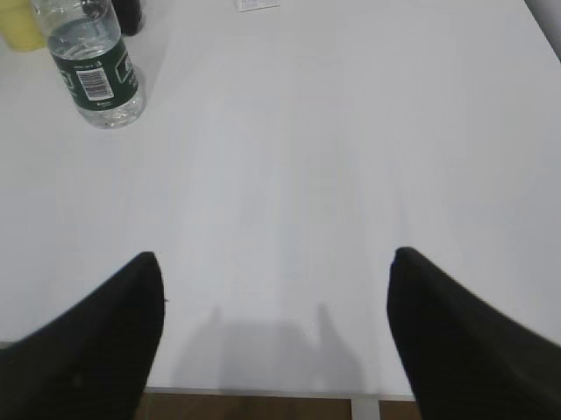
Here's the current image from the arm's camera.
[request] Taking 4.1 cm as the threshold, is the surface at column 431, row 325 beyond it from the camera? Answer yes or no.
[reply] Yes
